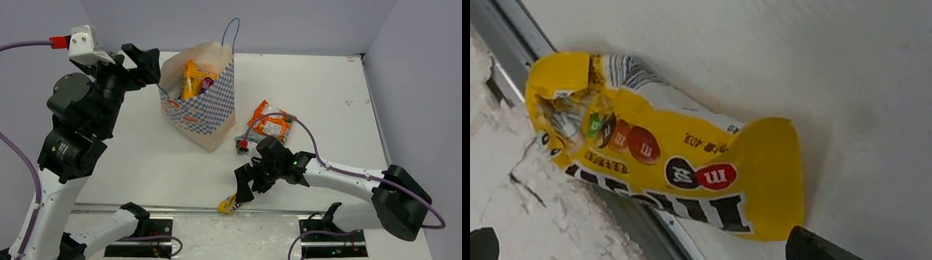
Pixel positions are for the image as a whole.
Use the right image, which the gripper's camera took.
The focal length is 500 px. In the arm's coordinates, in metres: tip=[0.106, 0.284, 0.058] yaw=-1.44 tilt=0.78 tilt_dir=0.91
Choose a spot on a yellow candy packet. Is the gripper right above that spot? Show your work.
Yellow candy packet: at (659, 161)
Going straight down, the gripper lands at: (673, 205)
Error right in the image ≈ -0.003 m
Error up in the image ≈ 0.016 m
Image right, in the arm's axes = (cos(yaw), sin(yaw)) = (cos(-1.44), sin(-1.44)) = (0.130, -0.991)
Image up, in the arm's axes = (-sin(yaw), cos(yaw)) = (0.991, 0.130)
Move = error right * image right + error up * image up = -0.003 * (0.130, -0.991) + 0.016 * (0.991, 0.130) = (0.015, 0.005) m
New position = tip + move = (0.106, 0.284) + (0.015, 0.005) = (0.121, 0.289) m
Length of the move = sqrt(0.015^2 + 0.005^2) = 0.016 m
Lined up (within 0.02 m)? 0.016 < 0.02, so yes
